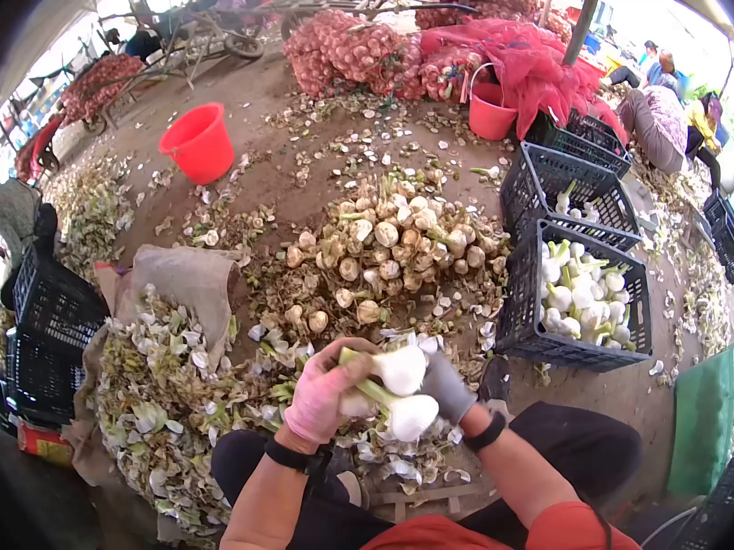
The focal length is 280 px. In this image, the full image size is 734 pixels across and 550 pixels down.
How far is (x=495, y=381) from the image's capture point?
60.6 centimetres

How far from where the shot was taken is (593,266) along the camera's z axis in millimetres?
576

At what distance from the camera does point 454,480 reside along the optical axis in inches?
21.98

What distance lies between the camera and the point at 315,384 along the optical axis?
0.265m

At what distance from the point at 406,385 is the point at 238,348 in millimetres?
629

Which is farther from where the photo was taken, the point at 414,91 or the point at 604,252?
the point at 414,91

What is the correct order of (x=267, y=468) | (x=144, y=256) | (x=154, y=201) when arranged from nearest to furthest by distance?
1. (x=267, y=468)
2. (x=144, y=256)
3. (x=154, y=201)

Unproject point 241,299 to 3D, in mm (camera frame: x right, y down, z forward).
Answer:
(-382, 76, 796)

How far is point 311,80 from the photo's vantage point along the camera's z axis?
111.6cm

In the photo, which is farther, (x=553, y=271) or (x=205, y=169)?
(x=205, y=169)

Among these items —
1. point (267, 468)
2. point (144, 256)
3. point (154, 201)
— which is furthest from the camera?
point (154, 201)

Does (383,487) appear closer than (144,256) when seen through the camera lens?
Yes

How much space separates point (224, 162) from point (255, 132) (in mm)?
308

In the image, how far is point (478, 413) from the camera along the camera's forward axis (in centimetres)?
30.5

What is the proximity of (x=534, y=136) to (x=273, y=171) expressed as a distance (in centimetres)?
113.7

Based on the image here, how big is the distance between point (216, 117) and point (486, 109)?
1.084m

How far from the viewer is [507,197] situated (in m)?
0.870

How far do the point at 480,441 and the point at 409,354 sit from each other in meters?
0.167

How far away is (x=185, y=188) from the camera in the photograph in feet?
3.398

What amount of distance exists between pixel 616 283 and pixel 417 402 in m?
0.712

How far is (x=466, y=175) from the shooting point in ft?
3.173

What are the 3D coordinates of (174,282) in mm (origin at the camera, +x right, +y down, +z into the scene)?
(-646, 26, 780)

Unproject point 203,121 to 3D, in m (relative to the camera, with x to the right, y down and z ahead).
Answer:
(-0.642, -0.587, 0.832)
